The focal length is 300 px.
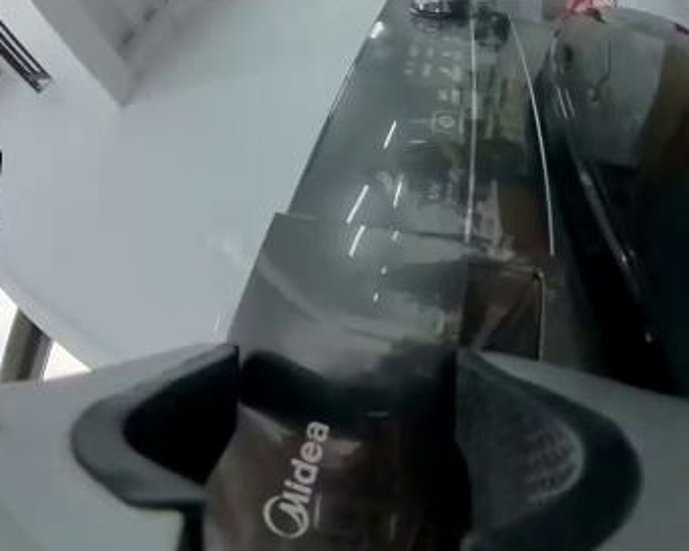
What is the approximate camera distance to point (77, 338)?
1.008 metres

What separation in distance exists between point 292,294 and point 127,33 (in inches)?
89.65

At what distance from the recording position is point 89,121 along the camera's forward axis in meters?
1.268

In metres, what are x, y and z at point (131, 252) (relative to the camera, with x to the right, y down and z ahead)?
(-0.837, -0.057, 1.062)

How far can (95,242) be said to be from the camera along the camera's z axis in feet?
3.566

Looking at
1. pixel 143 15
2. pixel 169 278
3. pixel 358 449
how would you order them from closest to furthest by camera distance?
1. pixel 358 449
2. pixel 169 278
3. pixel 143 15

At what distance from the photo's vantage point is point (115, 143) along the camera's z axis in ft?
3.941

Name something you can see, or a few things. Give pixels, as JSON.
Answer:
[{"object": "detergent drawer", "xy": [308, 501]}]

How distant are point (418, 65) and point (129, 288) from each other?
4.105 ft

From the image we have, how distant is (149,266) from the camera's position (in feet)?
3.425

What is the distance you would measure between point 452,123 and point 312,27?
171.5cm

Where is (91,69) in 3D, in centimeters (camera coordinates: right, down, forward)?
(-126.4, -93.1, 99.6)

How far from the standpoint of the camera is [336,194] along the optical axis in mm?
119

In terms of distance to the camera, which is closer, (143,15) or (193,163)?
(193,163)

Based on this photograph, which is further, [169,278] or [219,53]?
[219,53]

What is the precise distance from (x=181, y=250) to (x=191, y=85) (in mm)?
899

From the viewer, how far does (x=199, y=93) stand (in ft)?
4.006

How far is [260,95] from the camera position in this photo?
118.0 cm
